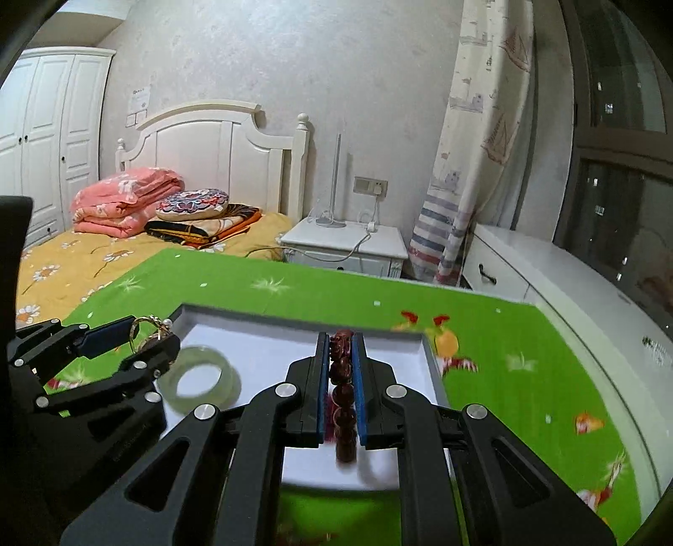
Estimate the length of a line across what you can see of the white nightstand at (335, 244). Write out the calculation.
True size ≈ 52.7 cm
Edge pixels: (281, 238), (407, 254)
Size in the image = √((407 − 281)² + (254 − 238)²) = 127 px
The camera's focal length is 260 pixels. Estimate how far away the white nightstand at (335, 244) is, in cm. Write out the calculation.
Depth = focal length × true size / size in the image = 260 × 52.7 / 127 = 107.9 cm
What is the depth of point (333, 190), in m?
1.255
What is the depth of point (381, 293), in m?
0.409
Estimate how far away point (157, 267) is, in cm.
40.4
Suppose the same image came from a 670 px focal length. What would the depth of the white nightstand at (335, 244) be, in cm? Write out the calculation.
Depth = focal length × true size / size in the image = 670 × 52.7 / 127 = 278.0 cm
